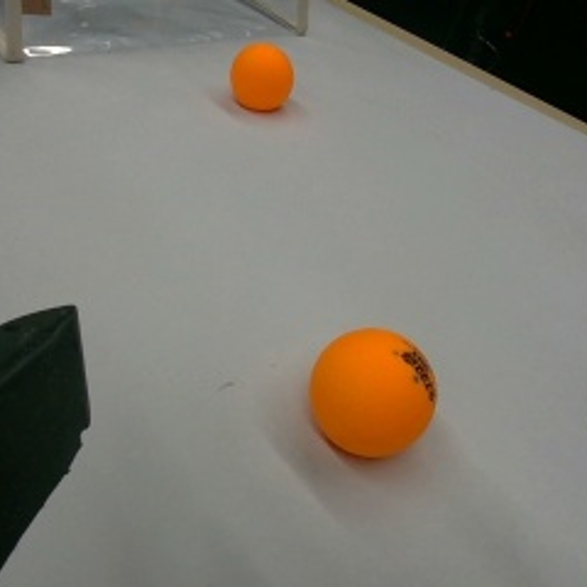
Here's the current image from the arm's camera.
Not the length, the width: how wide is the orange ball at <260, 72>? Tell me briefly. Measured across, the orange ball at <260, 72> comes to 3.8 cm.
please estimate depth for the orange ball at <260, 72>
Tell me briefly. Looking through the camera, the orange ball at <260, 72> is about 31.8 cm away.
